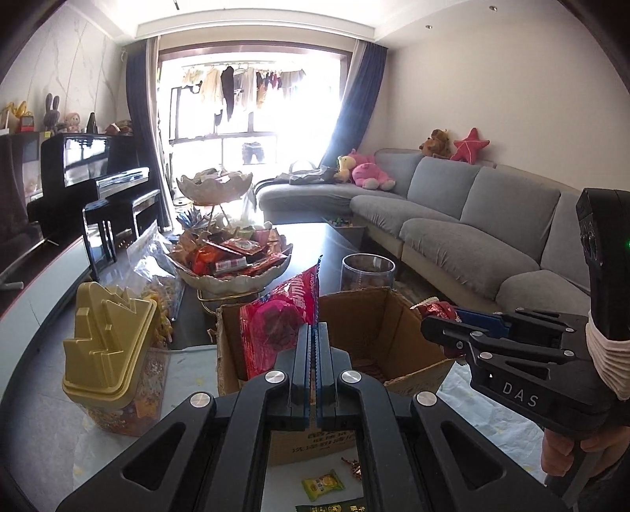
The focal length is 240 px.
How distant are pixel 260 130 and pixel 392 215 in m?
3.170

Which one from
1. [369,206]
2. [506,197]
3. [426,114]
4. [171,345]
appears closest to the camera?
[171,345]

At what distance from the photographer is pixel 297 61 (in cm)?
235.1

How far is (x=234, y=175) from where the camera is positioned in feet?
1.580

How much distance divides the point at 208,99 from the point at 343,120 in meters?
1.818

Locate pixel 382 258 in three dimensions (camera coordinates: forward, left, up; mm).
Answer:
(451, -135, 18)

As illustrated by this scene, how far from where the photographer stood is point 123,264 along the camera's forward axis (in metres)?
1.566

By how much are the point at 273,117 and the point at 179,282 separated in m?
3.630

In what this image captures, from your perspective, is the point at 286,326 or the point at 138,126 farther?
the point at 138,126

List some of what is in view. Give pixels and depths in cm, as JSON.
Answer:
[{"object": "pink-red snack bag", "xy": [282, 315], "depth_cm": 13.4}, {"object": "cardboard box", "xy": [378, 327], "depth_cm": 35.2}]

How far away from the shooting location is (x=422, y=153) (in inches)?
76.69

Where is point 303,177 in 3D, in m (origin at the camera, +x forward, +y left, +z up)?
(2.036, 0.073, 0.798)

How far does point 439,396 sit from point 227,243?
0.537m

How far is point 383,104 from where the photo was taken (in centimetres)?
241.7

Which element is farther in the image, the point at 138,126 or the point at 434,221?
the point at 138,126

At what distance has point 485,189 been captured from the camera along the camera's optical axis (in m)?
1.278

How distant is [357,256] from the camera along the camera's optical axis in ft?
1.514

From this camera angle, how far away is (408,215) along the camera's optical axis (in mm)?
1359
